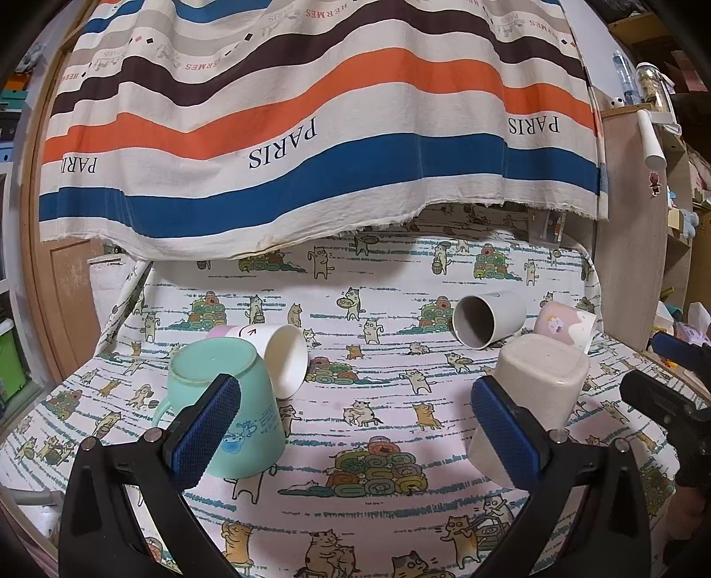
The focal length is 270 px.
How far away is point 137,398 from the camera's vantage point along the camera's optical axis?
231 mm

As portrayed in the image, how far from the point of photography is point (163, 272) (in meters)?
0.388

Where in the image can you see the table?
(355,276)

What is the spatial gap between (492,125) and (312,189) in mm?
292

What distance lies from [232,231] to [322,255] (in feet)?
0.474

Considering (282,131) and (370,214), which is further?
(282,131)

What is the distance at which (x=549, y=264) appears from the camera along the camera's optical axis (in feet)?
1.456

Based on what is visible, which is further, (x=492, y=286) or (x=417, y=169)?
(x=492, y=286)

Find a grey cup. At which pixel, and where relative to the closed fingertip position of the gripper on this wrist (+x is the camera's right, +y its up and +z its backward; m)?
(486, 324), offset (0.216, -0.009, -0.276)

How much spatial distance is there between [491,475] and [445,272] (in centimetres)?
33.4

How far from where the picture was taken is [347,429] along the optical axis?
9.05 inches

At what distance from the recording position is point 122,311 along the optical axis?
1.121 ft

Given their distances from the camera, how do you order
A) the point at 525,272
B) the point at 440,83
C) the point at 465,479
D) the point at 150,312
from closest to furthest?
the point at 465,479 < the point at 440,83 < the point at 150,312 < the point at 525,272

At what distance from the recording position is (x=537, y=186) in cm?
40.0

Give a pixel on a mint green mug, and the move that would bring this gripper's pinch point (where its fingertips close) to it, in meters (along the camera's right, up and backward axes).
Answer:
(259,415), offset (-0.066, -0.048, -0.041)

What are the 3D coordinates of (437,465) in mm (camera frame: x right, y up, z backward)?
(68, -135, -183)

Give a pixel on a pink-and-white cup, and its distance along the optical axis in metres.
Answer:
[565,327], 0.297 metres

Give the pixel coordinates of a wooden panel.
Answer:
[630, 248]

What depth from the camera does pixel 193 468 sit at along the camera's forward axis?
0.206 ft

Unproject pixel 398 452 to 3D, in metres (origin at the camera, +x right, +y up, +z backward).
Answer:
(0.037, -0.130, -0.201)

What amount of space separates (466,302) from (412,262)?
0.352ft

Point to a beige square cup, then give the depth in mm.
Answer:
(533,400), 133 mm

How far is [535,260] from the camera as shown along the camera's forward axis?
17.41 inches
